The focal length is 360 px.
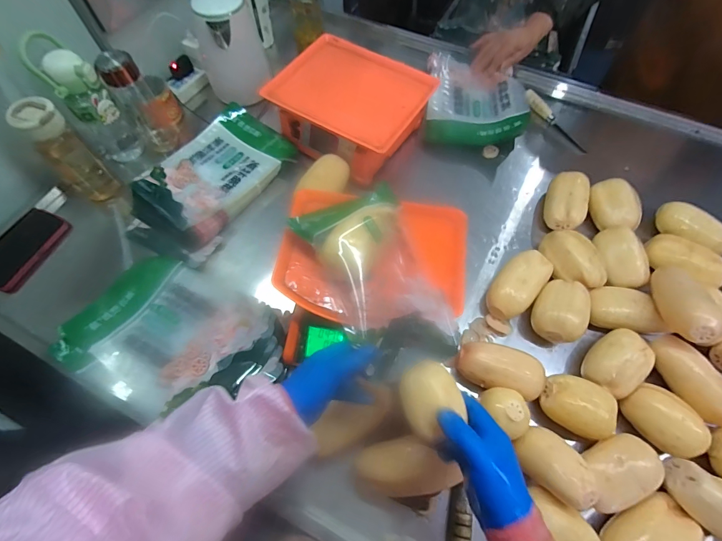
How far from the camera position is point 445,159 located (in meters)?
0.826

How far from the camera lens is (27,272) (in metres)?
0.681

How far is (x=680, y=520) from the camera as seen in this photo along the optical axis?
18.46 inches

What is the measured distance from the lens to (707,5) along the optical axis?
85.7 cm

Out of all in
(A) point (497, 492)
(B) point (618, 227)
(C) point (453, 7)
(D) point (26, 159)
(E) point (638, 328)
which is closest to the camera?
(A) point (497, 492)

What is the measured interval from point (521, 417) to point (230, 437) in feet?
1.233

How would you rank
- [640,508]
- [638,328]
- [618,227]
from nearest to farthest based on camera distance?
[640,508]
[638,328]
[618,227]

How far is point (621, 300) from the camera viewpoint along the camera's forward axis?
0.595 meters

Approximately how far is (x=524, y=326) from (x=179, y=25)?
0.998 m

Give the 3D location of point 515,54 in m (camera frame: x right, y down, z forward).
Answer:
(0.356, -0.497, 0.822)

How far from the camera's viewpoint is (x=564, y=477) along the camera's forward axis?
1.463ft

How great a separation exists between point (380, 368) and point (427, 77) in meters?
0.608

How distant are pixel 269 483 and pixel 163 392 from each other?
1.002ft

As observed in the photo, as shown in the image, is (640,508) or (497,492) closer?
(497,492)

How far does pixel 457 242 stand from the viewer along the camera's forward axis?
1.842 feet

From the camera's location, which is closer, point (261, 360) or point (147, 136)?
point (261, 360)

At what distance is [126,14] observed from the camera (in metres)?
0.748

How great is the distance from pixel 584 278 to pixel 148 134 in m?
0.930

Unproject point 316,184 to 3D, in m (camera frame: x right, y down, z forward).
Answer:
(-0.086, -0.168, 0.696)

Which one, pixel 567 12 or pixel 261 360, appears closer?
pixel 261 360

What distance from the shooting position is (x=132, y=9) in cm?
75.9

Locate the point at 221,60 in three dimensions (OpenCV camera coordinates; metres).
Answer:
(-0.307, -0.463, 0.786)

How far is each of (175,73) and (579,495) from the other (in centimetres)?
109.9
